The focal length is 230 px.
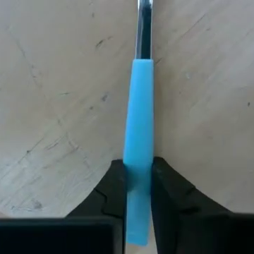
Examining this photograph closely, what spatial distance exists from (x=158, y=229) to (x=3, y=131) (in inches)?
2.55

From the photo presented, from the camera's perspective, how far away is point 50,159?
0.087 metres

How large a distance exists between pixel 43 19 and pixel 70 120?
34 millimetres

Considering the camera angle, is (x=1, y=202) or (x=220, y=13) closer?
(x=220, y=13)

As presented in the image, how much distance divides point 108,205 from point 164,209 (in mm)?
18

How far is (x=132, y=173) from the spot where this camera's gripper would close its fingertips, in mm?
23

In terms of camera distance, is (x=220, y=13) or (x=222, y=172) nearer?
(x=220, y=13)

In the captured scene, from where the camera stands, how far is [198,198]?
0.069m

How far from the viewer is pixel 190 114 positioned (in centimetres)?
8.7

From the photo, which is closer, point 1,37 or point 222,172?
point 1,37

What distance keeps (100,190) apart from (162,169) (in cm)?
2.5

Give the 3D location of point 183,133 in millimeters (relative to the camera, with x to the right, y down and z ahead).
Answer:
(22, 3, 90)

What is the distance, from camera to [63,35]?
0.070 meters

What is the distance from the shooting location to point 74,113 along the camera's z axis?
0.262ft

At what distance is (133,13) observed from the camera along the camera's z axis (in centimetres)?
7.0

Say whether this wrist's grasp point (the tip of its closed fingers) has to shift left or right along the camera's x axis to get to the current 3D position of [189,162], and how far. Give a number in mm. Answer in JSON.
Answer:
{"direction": "right", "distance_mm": 22}

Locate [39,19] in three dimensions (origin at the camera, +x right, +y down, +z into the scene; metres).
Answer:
(-0.027, -0.033, 0.068)

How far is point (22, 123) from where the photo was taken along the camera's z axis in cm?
8.1

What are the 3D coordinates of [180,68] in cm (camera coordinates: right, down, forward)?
(1.8, -2.0, 7.9)

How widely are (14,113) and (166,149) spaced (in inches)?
2.32

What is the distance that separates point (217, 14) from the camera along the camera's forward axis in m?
0.074

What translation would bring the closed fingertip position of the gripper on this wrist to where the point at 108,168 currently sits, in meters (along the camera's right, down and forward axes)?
(-0.011, -0.003, -0.016)

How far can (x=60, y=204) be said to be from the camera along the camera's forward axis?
0.318 ft

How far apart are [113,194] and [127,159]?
0.018m
